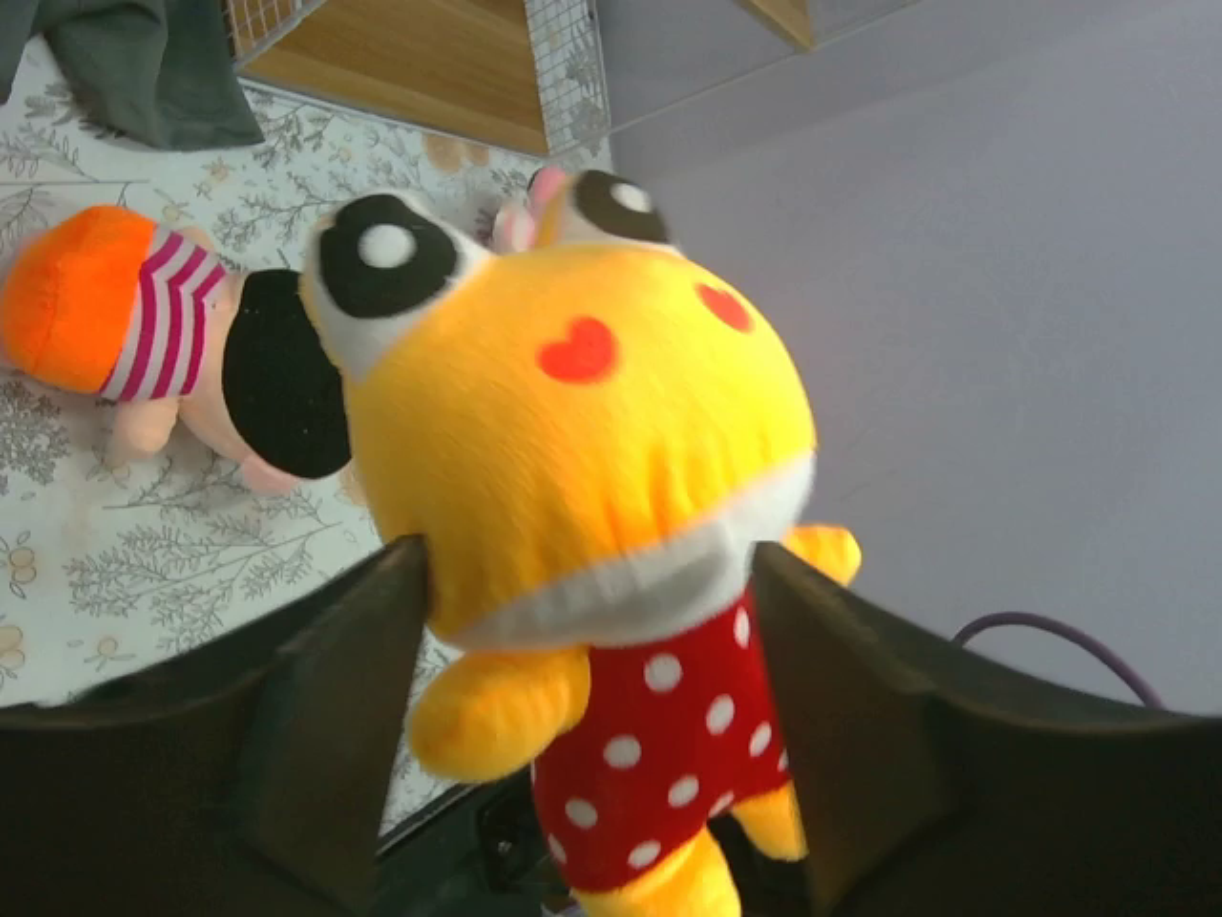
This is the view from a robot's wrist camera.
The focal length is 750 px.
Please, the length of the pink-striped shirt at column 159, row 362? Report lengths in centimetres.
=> Approximately 7.7cm.
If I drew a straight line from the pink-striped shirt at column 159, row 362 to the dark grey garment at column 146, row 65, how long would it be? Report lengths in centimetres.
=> Approximately 16.2cm.
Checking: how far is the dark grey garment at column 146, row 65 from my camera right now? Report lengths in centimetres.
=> Approximately 37.3cm.
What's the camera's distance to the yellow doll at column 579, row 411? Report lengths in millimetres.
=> Approximately 127mm.
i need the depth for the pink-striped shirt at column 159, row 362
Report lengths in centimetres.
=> Approximately 33.4cm.
